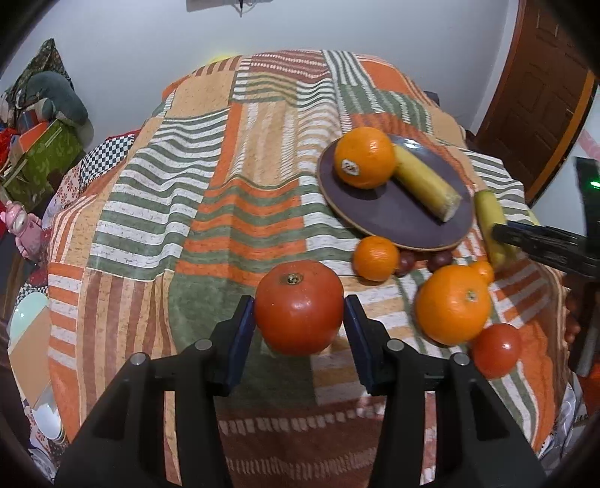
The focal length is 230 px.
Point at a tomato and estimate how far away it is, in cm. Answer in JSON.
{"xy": [299, 305], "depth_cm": 9.6}
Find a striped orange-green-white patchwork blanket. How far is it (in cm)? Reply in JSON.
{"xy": [213, 197], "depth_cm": 21.7}
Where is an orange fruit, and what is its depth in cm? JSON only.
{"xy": [363, 156], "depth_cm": 20.0}
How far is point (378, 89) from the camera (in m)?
0.394
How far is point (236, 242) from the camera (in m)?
0.188
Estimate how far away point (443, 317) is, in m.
0.128
